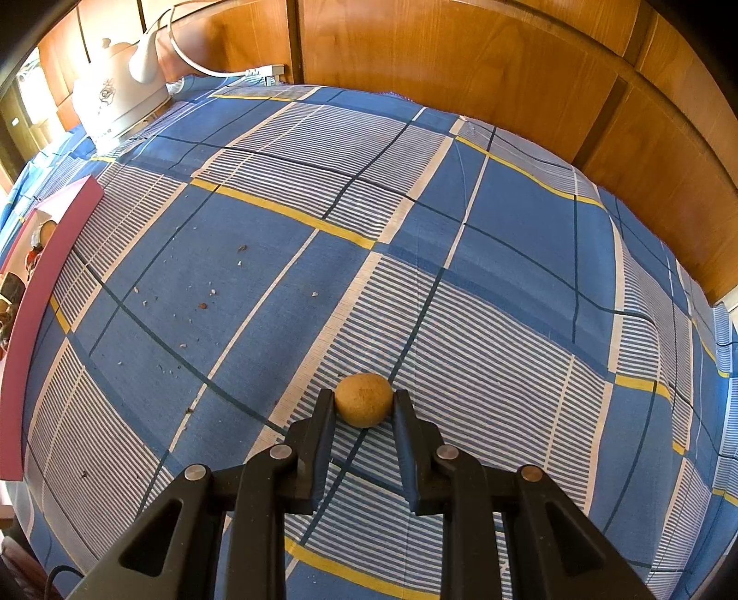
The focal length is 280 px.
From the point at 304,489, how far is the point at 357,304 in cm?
9.5

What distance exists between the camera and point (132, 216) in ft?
0.55

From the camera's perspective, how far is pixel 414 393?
0.13 meters

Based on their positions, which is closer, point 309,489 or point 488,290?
point 309,489

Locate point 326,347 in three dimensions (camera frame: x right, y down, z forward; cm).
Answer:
(-1.7, 1.2, 13.4)

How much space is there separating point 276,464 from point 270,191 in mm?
173

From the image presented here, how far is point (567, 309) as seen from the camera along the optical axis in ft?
0.49

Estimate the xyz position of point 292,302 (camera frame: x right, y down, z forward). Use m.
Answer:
(-0.036, -0.010, 0.143)

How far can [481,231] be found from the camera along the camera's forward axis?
16.7 centimetres

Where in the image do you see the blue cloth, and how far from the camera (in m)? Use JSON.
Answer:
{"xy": [508, 286], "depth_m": 0.151}

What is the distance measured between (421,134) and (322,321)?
0.645ft

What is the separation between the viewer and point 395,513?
0.339ft

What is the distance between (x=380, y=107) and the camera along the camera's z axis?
0.23 metres

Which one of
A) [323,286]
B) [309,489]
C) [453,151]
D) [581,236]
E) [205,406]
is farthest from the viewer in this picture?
[453,151]

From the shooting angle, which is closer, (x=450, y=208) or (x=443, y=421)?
(x=443, y=421)

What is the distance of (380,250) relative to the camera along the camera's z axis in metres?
0.16

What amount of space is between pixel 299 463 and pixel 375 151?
218 mm

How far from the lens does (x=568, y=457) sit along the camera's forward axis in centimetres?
11.3
